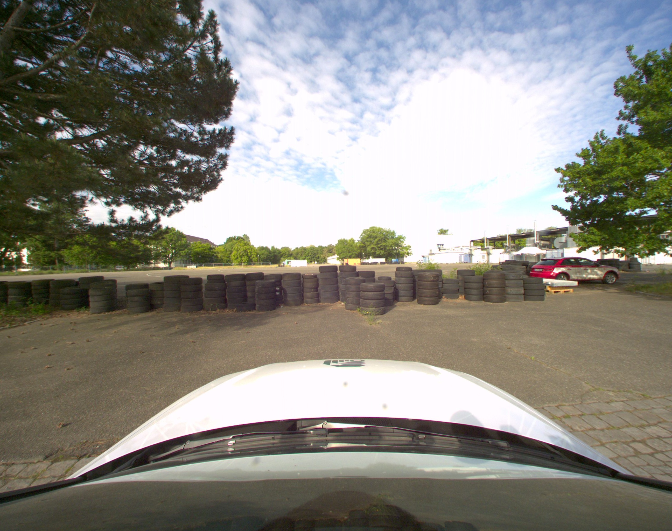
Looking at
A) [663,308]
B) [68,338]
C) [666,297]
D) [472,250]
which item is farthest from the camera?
[472,250]

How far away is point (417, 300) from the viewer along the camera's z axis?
27.4ft

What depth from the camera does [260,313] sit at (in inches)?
295

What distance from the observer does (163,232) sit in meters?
11.1

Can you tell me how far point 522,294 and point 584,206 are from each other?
560cm

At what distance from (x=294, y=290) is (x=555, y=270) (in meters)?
13.4

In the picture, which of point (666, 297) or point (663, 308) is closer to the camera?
point (663, 308)

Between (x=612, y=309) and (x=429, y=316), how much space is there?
5.18 metres

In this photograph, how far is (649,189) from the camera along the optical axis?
7903 millimetres

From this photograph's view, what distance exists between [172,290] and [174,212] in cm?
407

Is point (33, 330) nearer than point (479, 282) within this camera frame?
Yes

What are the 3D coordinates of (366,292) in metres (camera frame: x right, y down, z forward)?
(0.70, 0.75, 6.73)

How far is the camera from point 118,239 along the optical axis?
32.8 feet

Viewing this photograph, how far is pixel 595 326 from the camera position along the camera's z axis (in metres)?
5.40

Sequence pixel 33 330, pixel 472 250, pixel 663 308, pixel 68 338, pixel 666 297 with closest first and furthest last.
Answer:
pixel 68 338, pixel 33 330, pixel 663 308, pixel 666 297, pixel 472 250

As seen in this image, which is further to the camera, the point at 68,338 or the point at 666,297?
the point at 666,297

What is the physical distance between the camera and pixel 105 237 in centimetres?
1088

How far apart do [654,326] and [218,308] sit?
433 inches

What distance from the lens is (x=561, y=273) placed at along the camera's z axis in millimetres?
12867

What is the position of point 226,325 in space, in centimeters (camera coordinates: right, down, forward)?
(-278, 146, 612)

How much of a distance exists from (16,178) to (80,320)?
4.96m

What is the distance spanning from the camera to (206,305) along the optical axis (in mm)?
8352

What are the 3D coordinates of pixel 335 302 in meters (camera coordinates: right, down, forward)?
(-0.19, 1.34, 8.82)
